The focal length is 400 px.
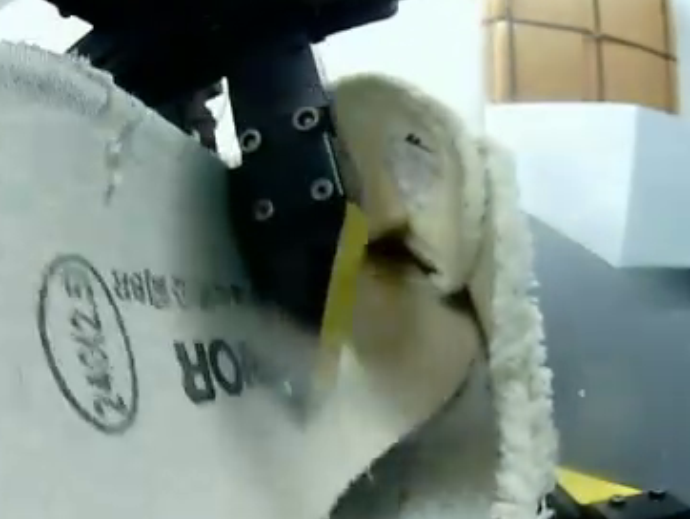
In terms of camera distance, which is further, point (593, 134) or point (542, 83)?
point (542, 83)

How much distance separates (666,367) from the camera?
15.5cm

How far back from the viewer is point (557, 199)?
394mm

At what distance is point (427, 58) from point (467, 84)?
0.575ft

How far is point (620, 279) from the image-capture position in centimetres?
26.3

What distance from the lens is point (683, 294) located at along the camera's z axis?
0.23 meters

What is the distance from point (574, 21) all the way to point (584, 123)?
1236 mm

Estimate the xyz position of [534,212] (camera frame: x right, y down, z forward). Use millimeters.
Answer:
(225, -63, 452)

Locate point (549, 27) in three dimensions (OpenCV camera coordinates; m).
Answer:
(0.671, -0.864, 1.136)

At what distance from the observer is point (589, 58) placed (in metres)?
1.14

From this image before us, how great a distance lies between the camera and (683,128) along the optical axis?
0.788ft

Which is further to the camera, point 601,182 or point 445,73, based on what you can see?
point 445,73

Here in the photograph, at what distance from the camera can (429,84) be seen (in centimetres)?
136.3

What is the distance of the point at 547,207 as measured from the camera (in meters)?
0.42

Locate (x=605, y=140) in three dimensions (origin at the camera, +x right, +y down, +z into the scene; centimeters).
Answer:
(22.0, -11.6, 29.3)

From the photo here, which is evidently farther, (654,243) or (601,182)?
(601,182)

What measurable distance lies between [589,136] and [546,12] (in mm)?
1215

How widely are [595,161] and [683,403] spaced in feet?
0.83

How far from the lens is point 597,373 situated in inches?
6.32

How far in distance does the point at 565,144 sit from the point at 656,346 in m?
0.26

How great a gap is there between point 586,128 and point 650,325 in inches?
8.37

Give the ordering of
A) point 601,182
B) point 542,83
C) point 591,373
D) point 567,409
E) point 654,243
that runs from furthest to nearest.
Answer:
point 542,83 → point 601,182 → point 654,243 → point 591,373 → point 567,409

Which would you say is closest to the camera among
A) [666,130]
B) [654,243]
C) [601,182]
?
[666,130]
